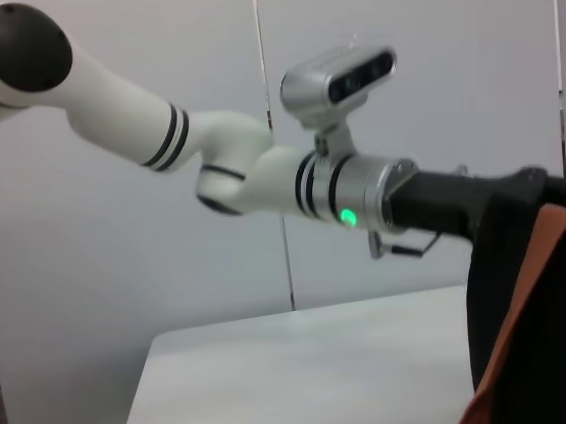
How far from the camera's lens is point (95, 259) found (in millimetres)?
805

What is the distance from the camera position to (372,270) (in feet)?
2.787

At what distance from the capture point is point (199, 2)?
2.544 ft

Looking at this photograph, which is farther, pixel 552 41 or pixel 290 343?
pixel 552 41

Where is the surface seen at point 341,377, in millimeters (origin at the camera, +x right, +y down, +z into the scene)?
(57, 162, 601)

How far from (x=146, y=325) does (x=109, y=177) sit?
0.200m

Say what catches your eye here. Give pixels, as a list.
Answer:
- bag (563, 319)

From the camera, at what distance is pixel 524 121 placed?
0.840 meters

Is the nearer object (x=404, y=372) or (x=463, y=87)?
(x=404, y=372)

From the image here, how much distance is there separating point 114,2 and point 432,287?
55.8cm

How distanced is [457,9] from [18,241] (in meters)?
0.635

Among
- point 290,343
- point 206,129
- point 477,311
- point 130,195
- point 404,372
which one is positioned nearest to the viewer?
point 477,311

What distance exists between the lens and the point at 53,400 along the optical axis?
32.42 inches

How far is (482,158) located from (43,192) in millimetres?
577

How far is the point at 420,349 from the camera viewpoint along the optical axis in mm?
649

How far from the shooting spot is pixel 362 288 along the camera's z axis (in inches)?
33.54

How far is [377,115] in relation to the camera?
81.9cm

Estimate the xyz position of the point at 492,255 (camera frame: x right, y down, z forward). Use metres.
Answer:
(0.118, 0.024, 0.345)
